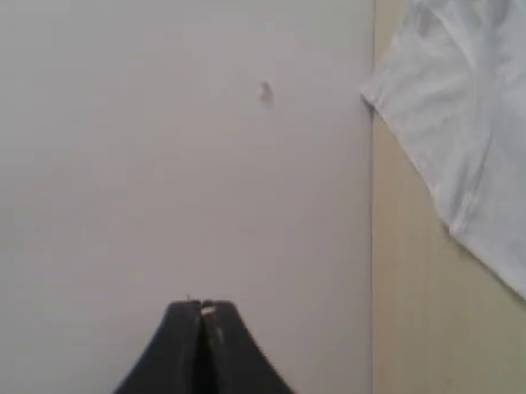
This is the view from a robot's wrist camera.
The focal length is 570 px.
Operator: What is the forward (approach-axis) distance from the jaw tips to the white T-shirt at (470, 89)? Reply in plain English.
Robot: Roughly 379 mm ahead of the tips.
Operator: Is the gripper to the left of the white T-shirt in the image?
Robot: Yes.
